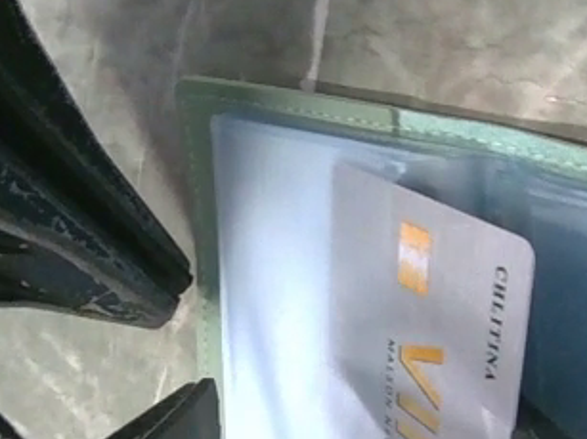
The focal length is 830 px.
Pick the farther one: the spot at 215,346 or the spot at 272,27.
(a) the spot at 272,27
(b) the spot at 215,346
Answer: (b)
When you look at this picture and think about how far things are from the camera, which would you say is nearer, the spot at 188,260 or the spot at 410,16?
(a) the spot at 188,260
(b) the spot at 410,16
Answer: (b)
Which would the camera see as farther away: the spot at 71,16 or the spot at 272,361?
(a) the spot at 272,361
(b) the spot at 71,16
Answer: (b)
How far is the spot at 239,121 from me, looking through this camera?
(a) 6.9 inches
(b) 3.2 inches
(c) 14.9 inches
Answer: (a)
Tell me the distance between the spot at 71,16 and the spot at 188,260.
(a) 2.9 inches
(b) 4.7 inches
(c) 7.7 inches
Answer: (a)
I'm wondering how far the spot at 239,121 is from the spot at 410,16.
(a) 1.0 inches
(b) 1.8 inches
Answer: (b)
